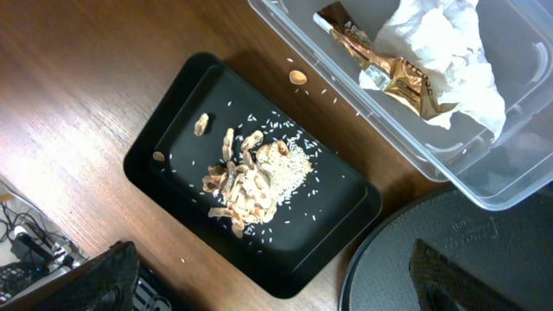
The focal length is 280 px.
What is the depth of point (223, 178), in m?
0.35
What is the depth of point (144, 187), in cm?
35.3
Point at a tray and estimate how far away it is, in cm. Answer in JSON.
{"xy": [317, 223], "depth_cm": 36.2}
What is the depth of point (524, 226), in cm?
32.5
